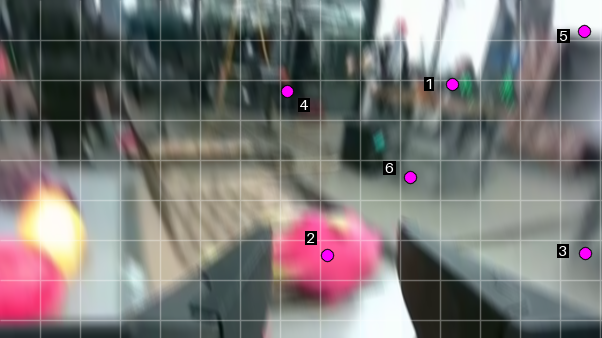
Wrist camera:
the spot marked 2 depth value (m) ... 0.36
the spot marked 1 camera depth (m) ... 3.40
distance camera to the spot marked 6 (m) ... 3.81
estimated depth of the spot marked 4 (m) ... 5.13
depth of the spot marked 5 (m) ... 3.57
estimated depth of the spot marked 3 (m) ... 2.56
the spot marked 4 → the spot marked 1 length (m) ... 2.34
